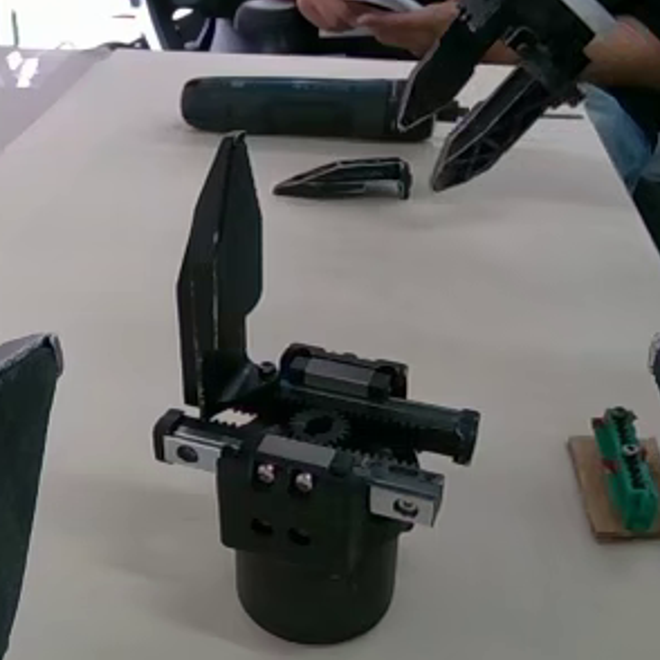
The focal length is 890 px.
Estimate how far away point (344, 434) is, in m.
0.235
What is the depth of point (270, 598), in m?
0.245
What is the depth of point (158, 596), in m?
0.265
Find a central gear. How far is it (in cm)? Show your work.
Pixel: (317, 425)
Edges: (290, 421), (347, 433)
Apparent span = √((347 − 290)² + (433 − 421)²) = 58 px
Actual span ≈ 1.6 cm
Depth = focal length × actual span ÷ apparent span = 890 × 1.6 ÷ 58 = 24.6 cm
